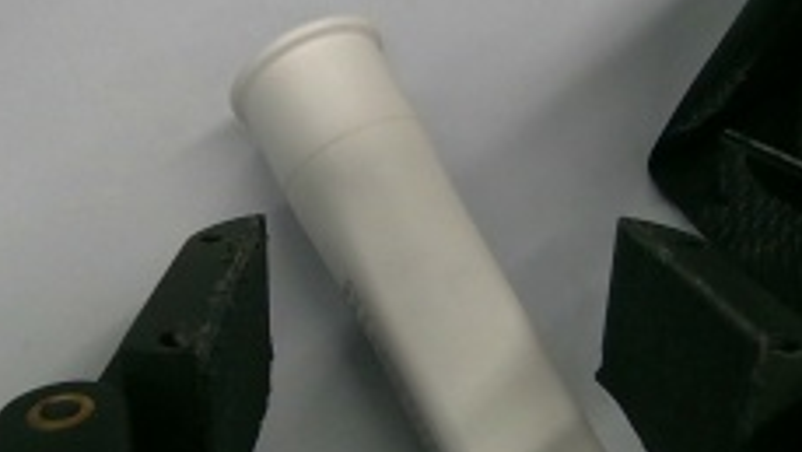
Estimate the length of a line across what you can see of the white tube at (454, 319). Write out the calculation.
Physical span: about 1.9 cm
Endpoints: (388, 356), (511, 288)
Apparent span = sqrt((511 - 388)^2 + (356 - 288)^2) = 141 px
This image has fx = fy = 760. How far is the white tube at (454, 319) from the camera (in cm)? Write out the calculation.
Depth = focal length * physical span / apparent span = 760 * 1.9 / 141 = 10.2 cm
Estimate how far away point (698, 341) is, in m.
0.078
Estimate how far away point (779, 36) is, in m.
0.095
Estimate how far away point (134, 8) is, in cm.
14.5
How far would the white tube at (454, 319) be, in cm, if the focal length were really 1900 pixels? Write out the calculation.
Depth = focal length * physical span / apparent span = 1900 * 1.9 / 141 = 25.6 cm
